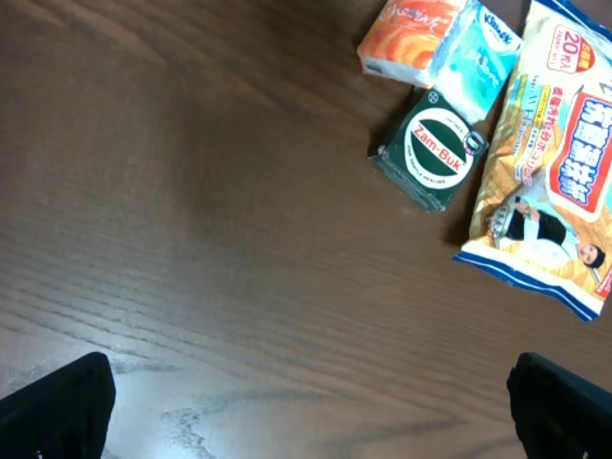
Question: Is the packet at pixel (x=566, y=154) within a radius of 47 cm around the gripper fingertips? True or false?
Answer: True

